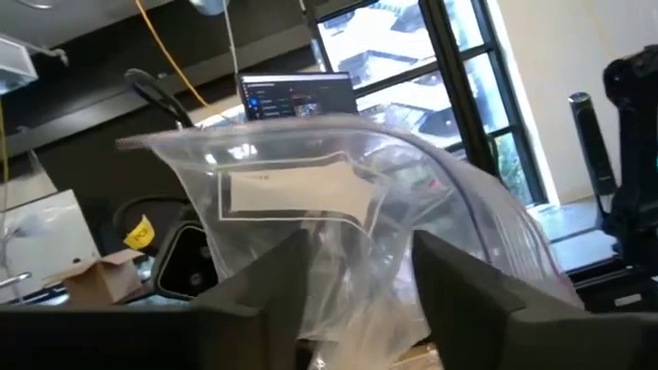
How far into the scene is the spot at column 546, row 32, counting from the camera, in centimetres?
261.7
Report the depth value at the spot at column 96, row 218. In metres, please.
3.108
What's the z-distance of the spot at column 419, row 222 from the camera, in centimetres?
12.9
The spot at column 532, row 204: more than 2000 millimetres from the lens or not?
Yep
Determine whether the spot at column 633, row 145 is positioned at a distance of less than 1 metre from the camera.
Yep
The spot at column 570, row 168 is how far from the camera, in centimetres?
276.6
